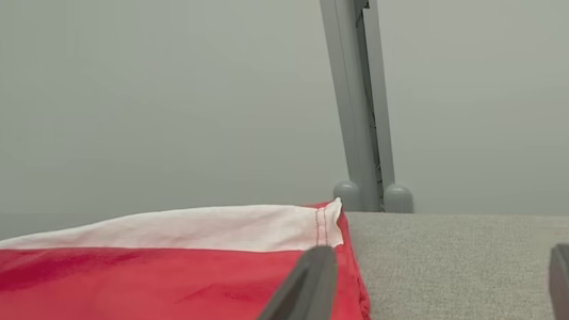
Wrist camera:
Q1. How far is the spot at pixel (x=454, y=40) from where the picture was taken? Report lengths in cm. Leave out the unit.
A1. 60.7

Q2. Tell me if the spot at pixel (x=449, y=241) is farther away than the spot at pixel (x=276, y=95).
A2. no

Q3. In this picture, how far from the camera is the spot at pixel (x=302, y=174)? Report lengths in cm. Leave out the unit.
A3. 77.3

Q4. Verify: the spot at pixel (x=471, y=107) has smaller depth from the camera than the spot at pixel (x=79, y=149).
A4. yes

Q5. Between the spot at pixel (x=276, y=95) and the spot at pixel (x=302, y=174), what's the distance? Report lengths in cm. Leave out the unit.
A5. 11.6

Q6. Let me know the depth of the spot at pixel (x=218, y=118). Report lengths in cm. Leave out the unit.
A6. 78.3

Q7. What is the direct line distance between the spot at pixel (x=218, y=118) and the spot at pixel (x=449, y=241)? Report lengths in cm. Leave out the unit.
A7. 49.4

